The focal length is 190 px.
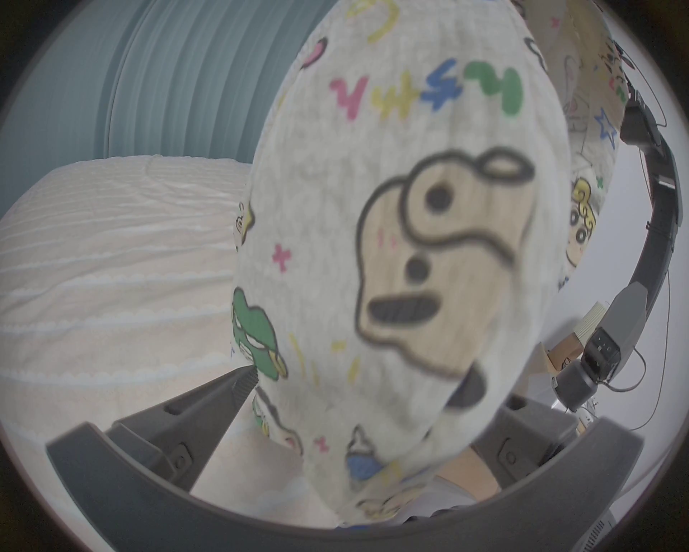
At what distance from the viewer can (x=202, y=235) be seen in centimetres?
31.9

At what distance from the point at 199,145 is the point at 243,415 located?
1.572 m

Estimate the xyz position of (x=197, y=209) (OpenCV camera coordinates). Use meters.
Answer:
(-0.372, -0.169, 0.386)

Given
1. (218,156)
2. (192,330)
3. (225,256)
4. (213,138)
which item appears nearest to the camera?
(192,330)

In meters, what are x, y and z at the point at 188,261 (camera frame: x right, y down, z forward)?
(-0.261, -0.024, 0.257)

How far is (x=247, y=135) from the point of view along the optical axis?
1.083 m

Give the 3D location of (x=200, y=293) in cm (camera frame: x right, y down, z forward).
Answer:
(-20.6, 2.6, 22.7)

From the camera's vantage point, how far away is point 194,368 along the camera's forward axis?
0.509 feet

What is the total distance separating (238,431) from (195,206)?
50.7 cm

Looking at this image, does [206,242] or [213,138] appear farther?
[213,138]

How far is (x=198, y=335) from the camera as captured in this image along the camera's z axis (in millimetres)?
185

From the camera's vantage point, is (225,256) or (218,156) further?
(218,156)

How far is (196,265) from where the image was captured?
260 millimetres

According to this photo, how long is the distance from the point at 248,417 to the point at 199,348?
0.317 feet

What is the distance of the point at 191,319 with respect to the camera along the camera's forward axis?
19.5cm

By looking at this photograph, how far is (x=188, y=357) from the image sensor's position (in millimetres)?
160

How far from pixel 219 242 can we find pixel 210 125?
128.0 centimetres

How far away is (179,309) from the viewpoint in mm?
195

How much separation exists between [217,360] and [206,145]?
1.506 m

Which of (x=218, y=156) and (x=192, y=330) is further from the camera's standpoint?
(x=218, y=156)

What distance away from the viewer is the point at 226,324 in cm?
21.4

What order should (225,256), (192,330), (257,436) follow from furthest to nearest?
(225,256)
(192,330)
(257,436)
